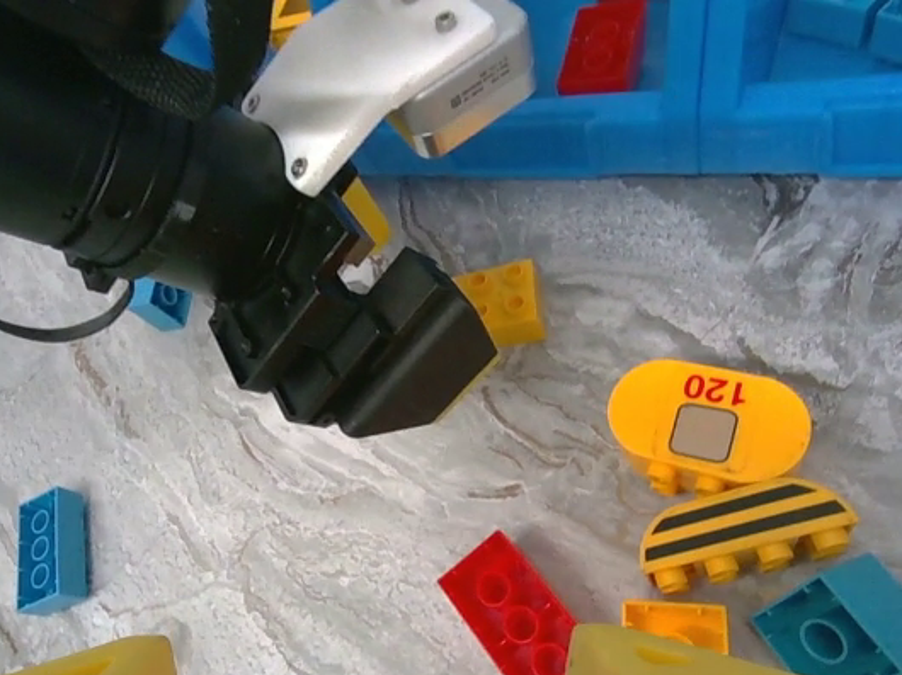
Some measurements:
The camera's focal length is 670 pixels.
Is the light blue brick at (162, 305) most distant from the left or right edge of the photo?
right
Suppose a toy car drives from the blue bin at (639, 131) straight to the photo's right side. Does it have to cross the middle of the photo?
no
